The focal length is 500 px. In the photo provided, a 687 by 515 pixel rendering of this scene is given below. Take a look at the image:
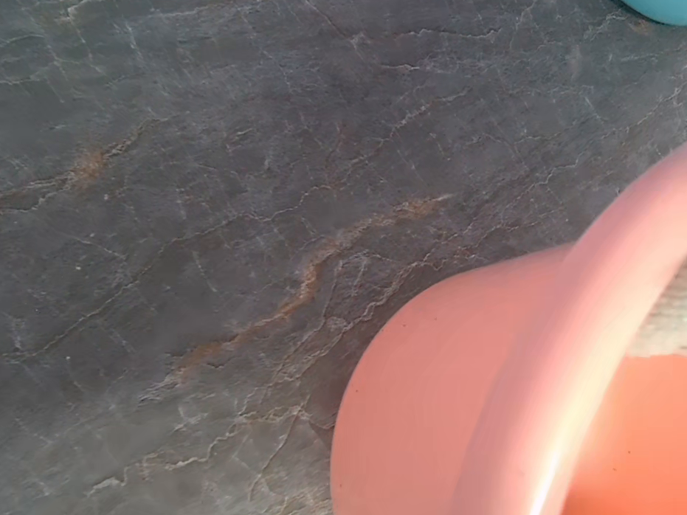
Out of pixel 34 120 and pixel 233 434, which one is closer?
pixel 233 434

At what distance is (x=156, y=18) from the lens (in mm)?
309

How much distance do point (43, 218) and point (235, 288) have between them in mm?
87

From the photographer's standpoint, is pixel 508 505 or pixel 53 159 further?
pixel 53 159

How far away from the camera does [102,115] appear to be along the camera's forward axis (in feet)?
0.959

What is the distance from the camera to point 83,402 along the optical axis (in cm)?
25.8

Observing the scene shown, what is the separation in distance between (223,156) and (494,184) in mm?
158

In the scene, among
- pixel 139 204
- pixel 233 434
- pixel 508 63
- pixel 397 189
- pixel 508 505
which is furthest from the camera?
pixel 508 63

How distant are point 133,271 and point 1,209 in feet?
0.191

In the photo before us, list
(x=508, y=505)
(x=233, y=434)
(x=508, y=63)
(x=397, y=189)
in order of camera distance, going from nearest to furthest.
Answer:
(x=508, y=505) < (x=233, y=434) < (x=397, y=189) < (x=508, y=63)

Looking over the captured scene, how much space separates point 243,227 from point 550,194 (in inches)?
7.51

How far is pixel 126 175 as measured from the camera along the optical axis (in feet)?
0.939

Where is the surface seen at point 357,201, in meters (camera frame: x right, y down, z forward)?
(0.011, -0.029, 0.298)

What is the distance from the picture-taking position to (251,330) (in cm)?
27.4

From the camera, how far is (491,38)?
13.29 inches

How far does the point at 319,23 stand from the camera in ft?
1.055

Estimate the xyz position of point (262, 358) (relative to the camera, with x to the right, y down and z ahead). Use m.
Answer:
(-0.039, 0.050, 0.271)

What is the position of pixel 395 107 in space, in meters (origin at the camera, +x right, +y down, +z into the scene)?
(0.035, -0.084, 0.316)

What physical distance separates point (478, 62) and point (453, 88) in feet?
0.091

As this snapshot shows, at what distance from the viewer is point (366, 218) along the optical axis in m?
0.296

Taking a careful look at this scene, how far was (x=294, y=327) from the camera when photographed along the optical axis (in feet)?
0.908

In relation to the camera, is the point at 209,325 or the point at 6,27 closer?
the point at 209,325

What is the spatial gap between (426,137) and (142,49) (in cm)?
15.4
